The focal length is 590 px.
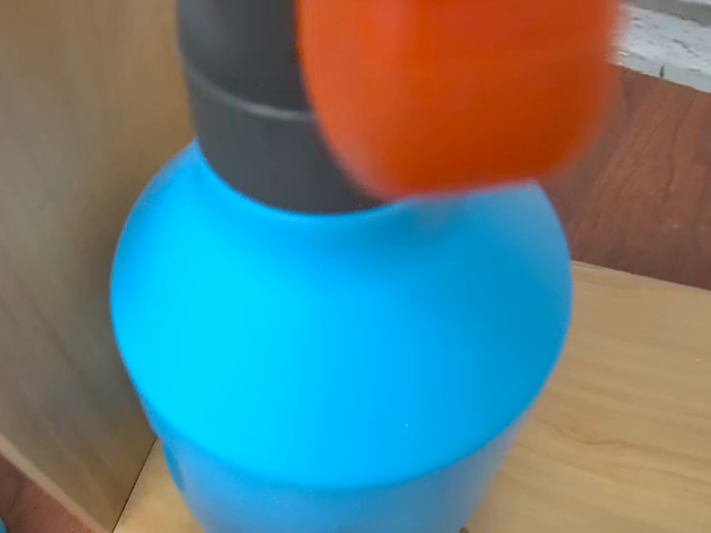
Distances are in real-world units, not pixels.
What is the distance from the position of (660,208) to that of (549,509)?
0.22 m

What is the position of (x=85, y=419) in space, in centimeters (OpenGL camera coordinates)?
(-7.4, -3.9, -14.8)

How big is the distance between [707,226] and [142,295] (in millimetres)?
333

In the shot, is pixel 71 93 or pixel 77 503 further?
pixel 77 503

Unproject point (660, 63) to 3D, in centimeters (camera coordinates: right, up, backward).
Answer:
(17.9, 11.5, -45.6)

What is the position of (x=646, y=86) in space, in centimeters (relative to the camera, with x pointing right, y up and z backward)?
(16.1, 9.5, -42.6)

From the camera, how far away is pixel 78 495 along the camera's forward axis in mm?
154

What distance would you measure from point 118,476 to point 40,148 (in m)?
0.11

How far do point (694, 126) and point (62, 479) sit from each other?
39.0 centimetres

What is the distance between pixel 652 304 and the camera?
9.49 inches

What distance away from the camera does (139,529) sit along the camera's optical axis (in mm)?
179

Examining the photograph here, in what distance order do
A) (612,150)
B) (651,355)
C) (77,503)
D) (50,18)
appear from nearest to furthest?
(50,18) → (77,503) → (651,355) → (612,150)

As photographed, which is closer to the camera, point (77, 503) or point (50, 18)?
point (50, 18)

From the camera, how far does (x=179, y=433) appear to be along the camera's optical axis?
10.7 centimetres

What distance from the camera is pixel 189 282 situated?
0.10 meters

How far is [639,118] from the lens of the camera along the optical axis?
1.352 ft

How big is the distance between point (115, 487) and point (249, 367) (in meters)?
0.11

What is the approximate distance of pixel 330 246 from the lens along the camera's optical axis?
9.1cm

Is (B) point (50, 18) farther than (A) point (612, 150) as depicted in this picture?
No

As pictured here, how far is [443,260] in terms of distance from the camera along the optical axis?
10.1 centimetres

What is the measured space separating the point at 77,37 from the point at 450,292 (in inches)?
3.45

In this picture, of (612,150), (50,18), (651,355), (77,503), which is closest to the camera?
(50,18)

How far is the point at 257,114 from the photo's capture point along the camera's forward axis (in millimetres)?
75
